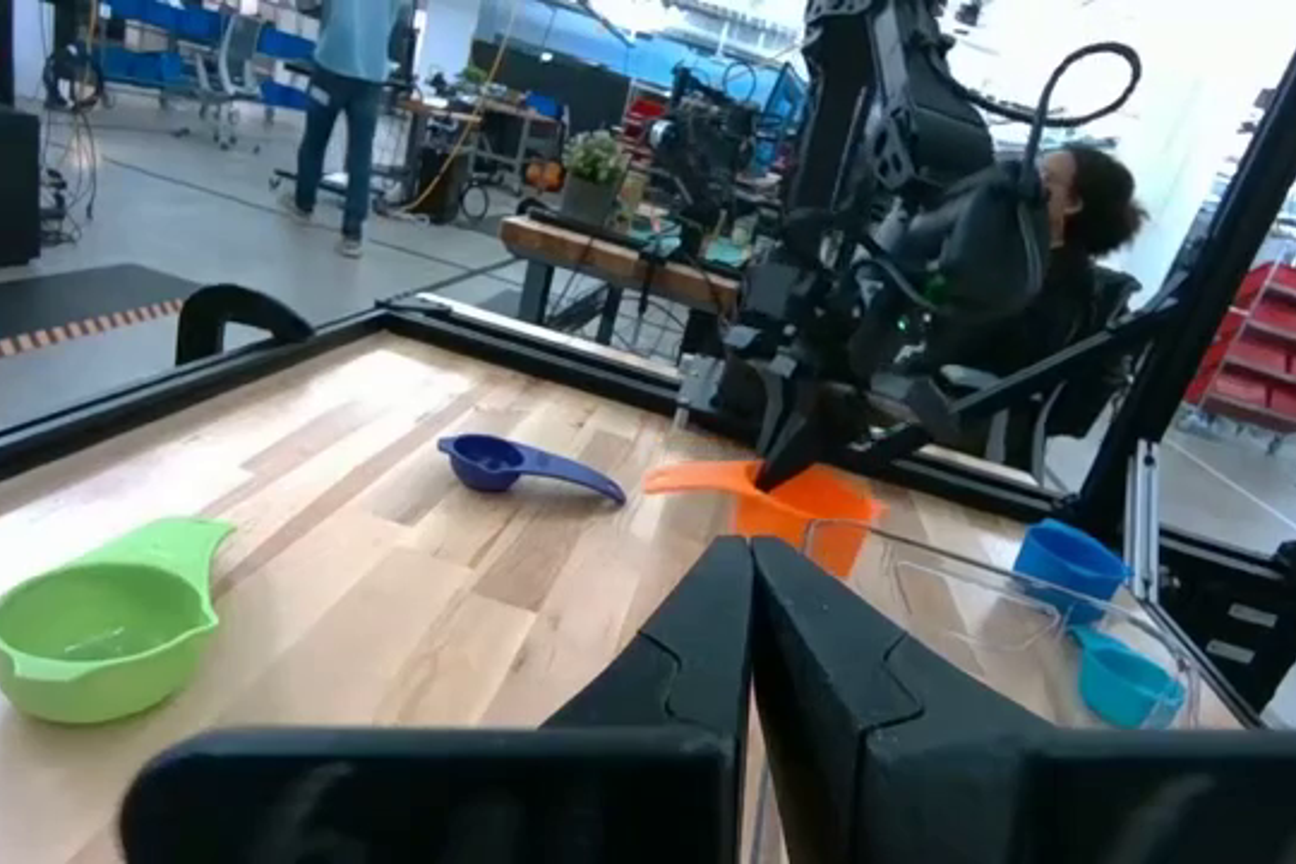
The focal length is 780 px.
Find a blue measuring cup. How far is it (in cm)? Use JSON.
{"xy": [495, 459], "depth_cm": 54.2}
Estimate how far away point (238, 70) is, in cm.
485.1
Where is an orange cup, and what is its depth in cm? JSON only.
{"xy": [814, 495], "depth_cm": 52.3}
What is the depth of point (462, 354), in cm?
78.1
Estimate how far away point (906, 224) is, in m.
0.477
